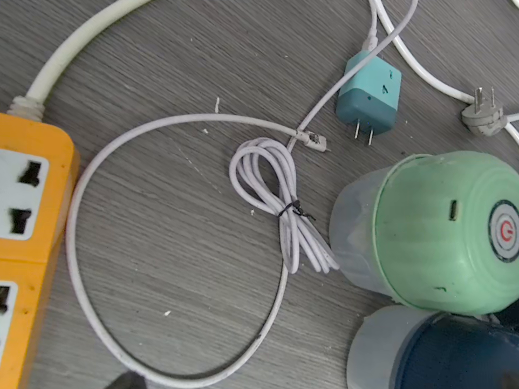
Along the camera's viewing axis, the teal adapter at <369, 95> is 10.1 inches out.
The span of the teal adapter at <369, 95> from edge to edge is 2.1 inches.
